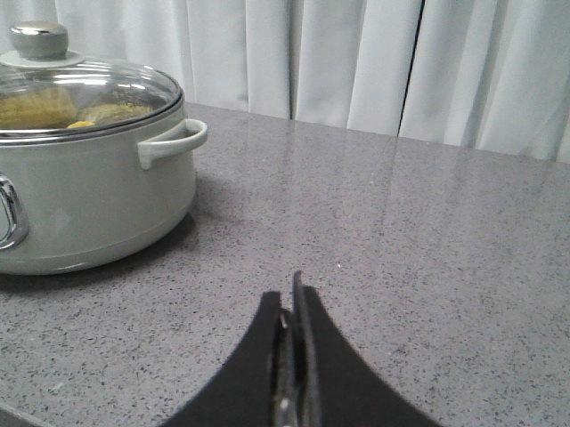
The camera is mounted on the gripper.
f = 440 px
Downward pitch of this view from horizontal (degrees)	30
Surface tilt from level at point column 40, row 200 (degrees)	87
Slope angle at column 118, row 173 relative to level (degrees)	89
